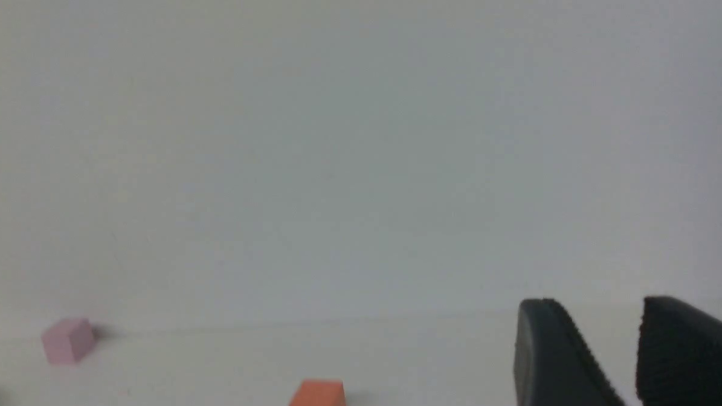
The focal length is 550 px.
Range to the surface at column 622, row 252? 572 millimeters.
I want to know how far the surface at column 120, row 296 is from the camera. 640 millimeters.
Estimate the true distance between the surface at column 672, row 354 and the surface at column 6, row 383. 667 millimeters.
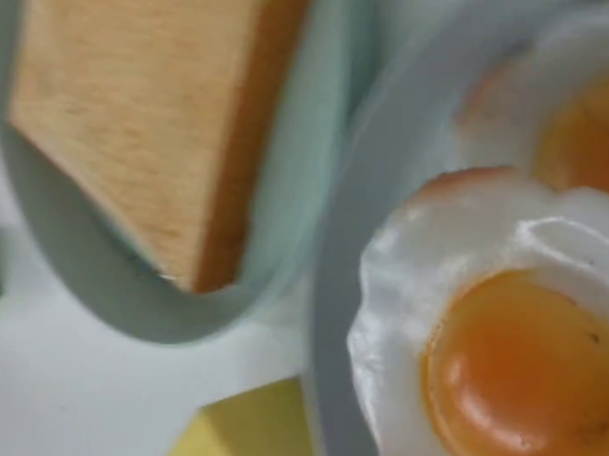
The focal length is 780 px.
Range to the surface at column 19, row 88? 296 millimeters.
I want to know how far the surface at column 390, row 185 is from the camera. 192 millimeters.
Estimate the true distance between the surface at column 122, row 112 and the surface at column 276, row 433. 111 millimeters.
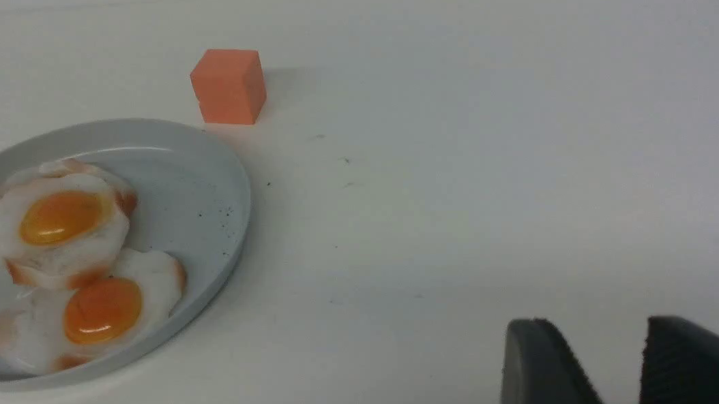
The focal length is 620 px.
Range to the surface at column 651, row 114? 383 millimeters.
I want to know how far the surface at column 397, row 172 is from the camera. 361 millimeters.
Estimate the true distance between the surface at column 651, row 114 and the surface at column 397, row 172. 161 millimeters.
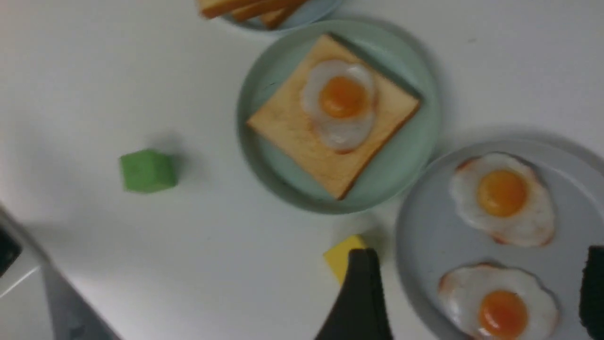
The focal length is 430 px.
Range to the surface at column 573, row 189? 355 millimeters.
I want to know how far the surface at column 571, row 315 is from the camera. 342 millimeters.
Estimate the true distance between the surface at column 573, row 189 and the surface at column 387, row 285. 174 millimeters.
